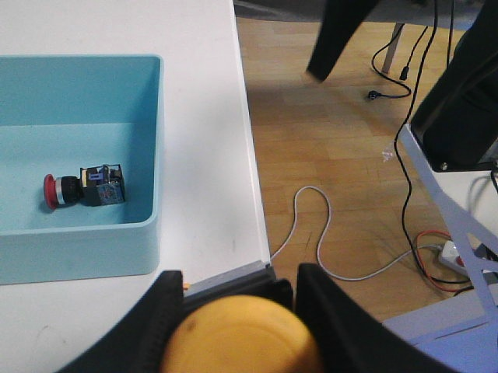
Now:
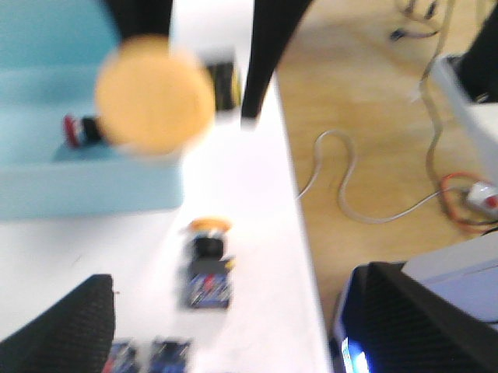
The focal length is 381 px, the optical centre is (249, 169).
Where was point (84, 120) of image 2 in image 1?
[63, 181]
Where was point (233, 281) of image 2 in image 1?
hidden
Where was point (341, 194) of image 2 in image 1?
[318, 250]
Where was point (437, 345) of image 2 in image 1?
on the gripper
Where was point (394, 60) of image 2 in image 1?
[369, 120]
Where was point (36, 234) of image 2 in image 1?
[4, 300]
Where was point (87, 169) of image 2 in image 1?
[61, 238]
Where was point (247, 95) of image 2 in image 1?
moved
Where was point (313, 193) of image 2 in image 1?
[291, 247]
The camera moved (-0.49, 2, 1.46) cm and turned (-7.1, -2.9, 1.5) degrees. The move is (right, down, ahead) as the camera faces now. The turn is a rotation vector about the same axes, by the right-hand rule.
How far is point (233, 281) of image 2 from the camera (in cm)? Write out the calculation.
Match in image 1: hidden, so can't triangulate
Depth ≈ 34.5 cm
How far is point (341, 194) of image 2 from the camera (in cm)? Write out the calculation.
Match in image 1: (318, 250)
Lens distortion: small
Corrected for the turn = (318, 250) rotated by (7.1, 2.9, -1.5) degrees = (338, 200)
Disparity in y = 200 - 194 = 6 px, too small to triangulate
Depth ≈ 124.1 cm
